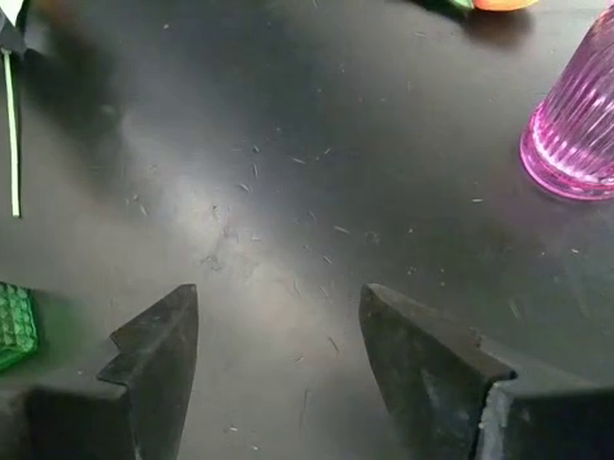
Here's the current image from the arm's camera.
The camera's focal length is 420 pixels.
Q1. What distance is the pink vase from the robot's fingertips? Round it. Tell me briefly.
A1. 18 centimetres.

